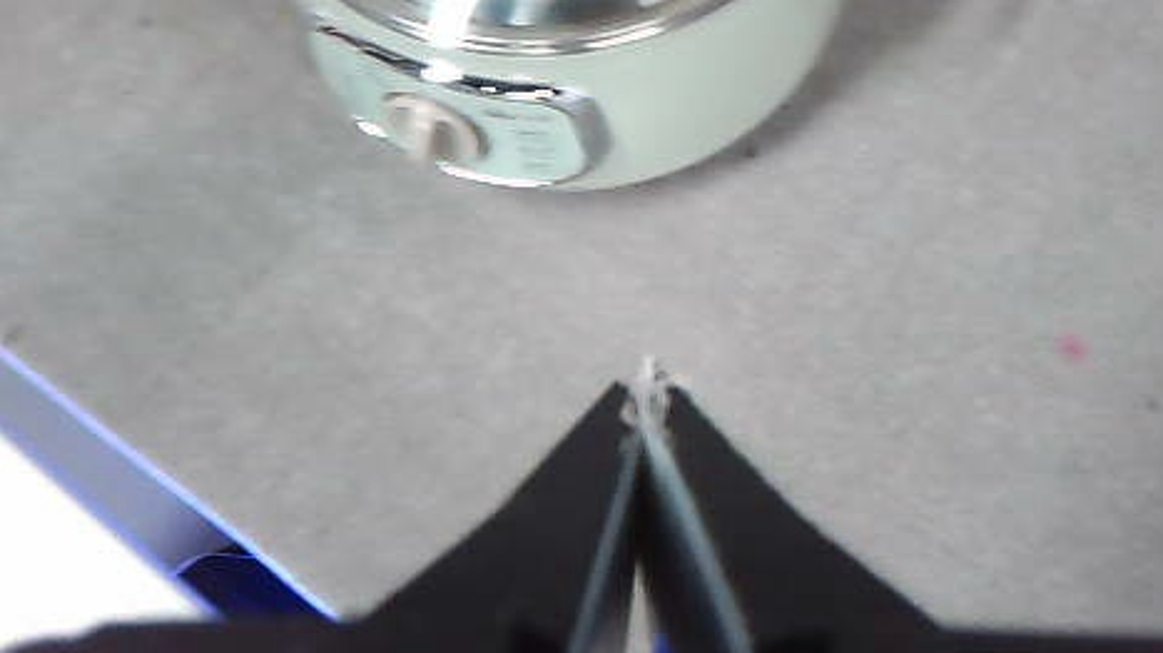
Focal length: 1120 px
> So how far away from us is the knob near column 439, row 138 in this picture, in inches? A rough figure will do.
16
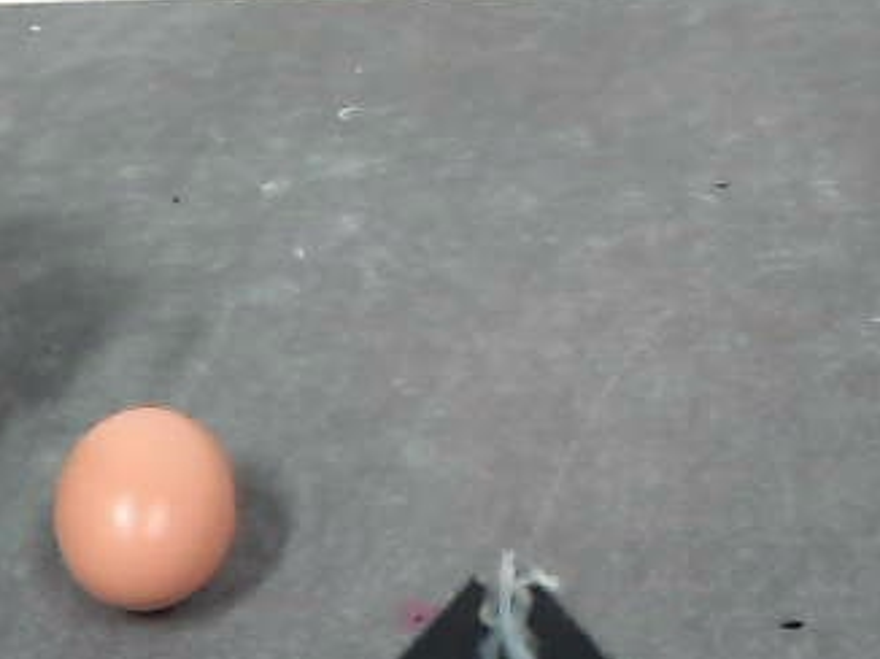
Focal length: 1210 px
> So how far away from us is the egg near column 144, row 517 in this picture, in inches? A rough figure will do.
11
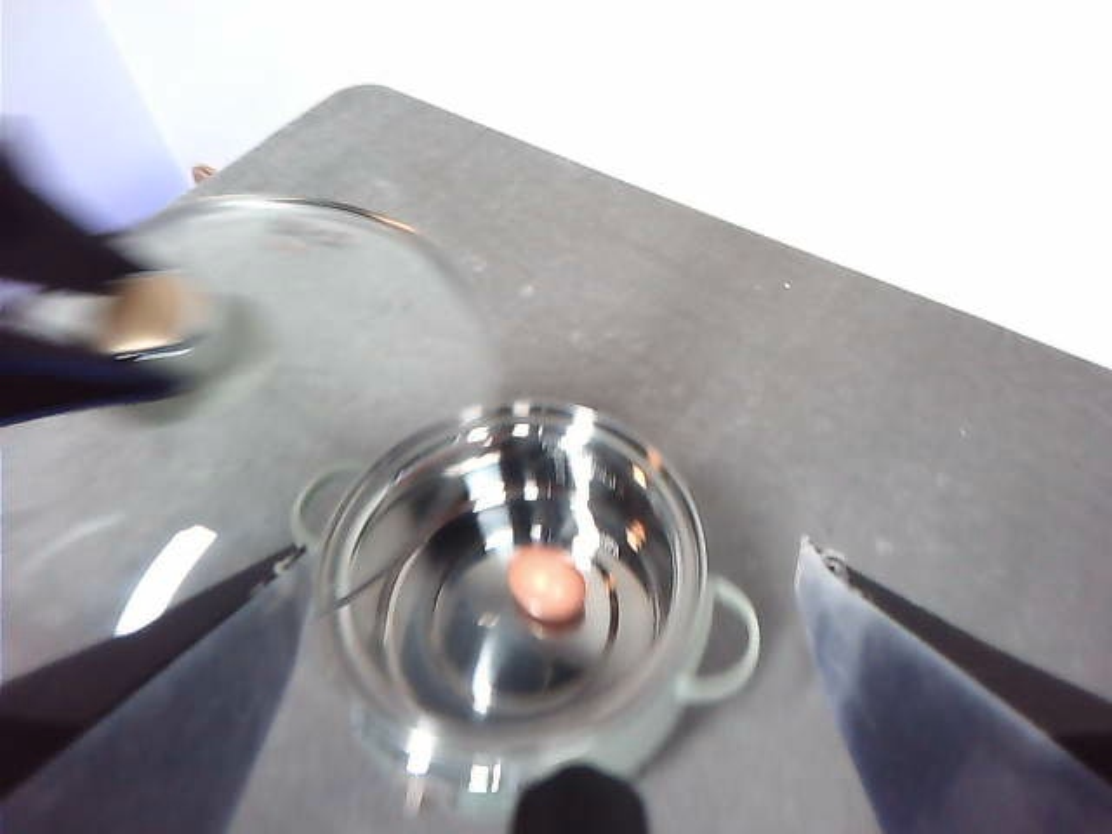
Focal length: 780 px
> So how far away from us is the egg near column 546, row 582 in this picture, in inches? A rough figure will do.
21
